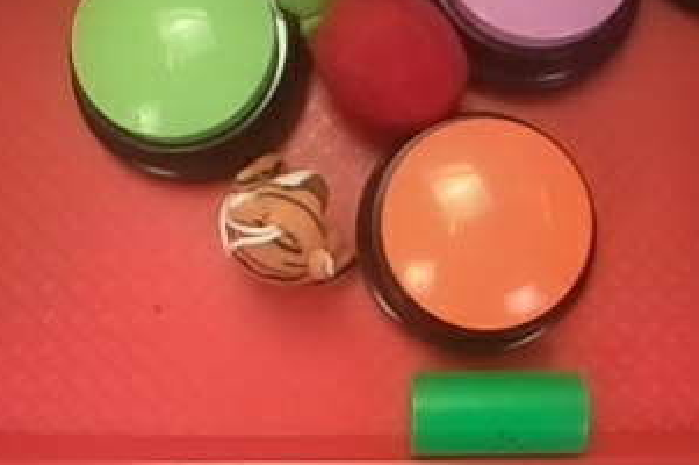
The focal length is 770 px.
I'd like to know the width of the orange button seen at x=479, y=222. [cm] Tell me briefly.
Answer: Close to 7.2 centimeters.
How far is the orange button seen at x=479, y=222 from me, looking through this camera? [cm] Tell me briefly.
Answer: It's roughly 25.5 centimeters from the lens.
